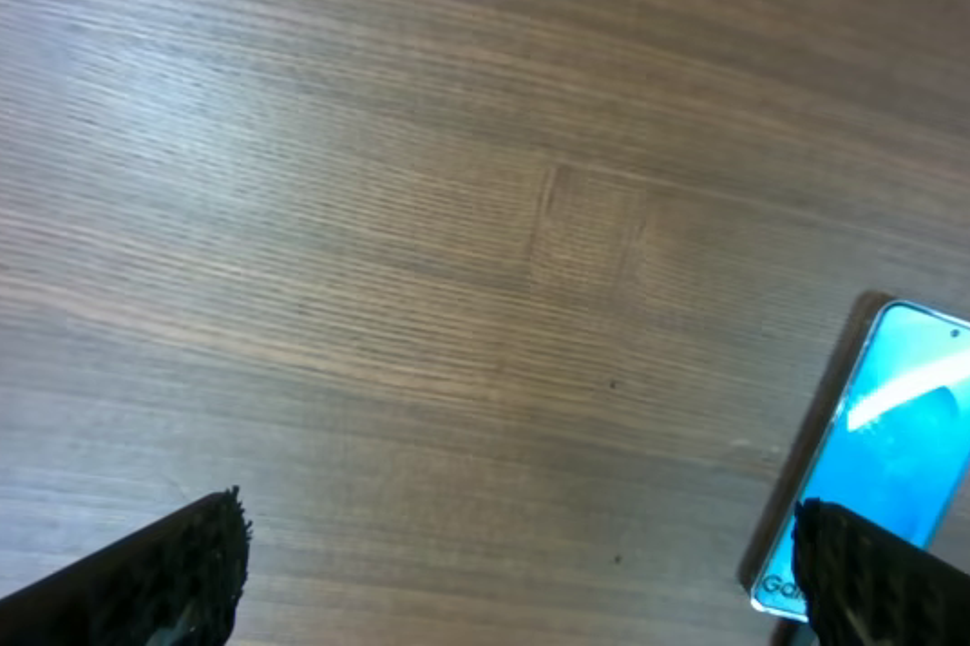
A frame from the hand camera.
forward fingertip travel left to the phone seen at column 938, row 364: 14.0 centimetres
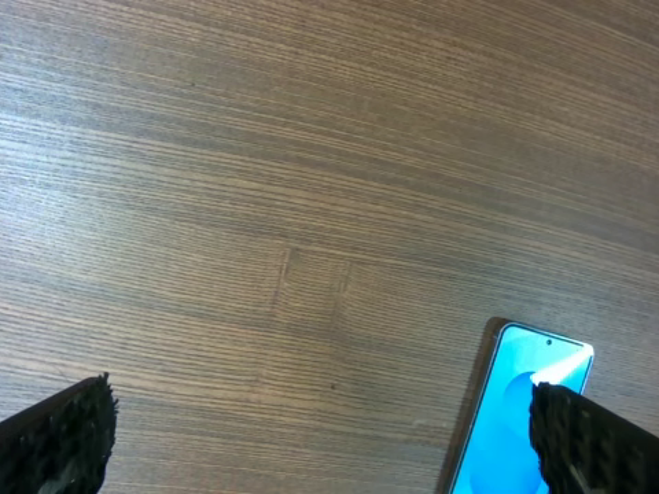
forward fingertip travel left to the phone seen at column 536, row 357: 15.6 centimetres
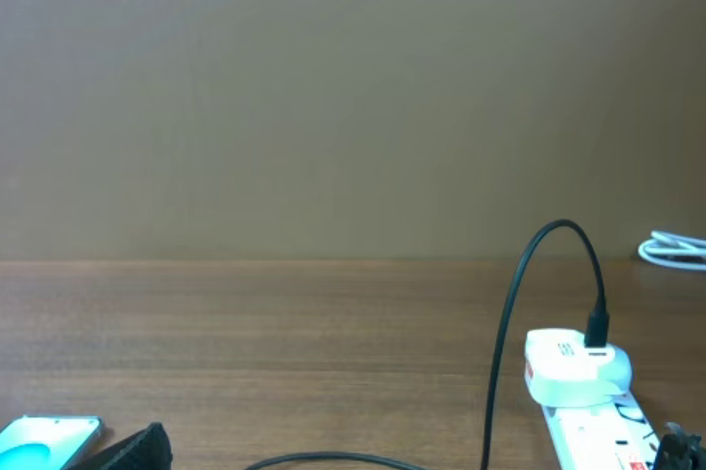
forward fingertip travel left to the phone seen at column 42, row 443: 18.8 centimetres
